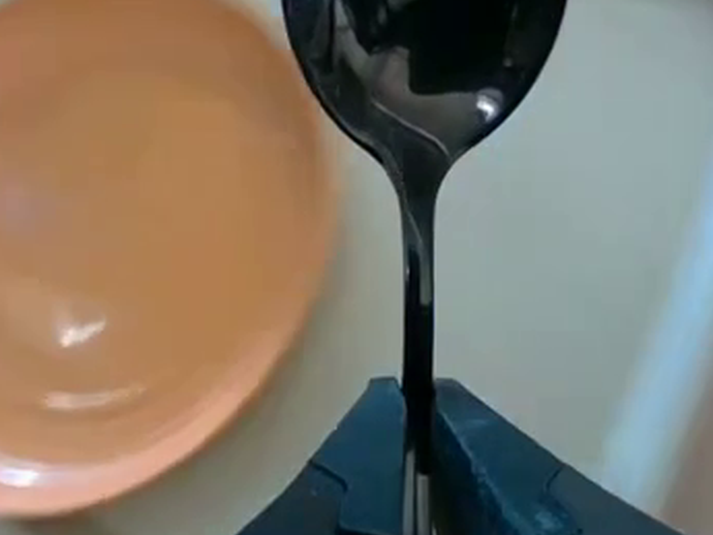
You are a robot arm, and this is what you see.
Relative to the camera, the spot at pixel x=199, y=164 sits at a depth of 11.9 inches.
The photo places the spoon @ x=424, y=42 at a depth of 3.6 inches.
The camera depth at the spot at pixel x=445, y=203 is 11.1 inches.
The spot at pixel x=240, y=513 has a depth from the camera of 10.3 inches.
The distance between the lens and the spot at pixel x=164, y=370 is 11.3 inches.
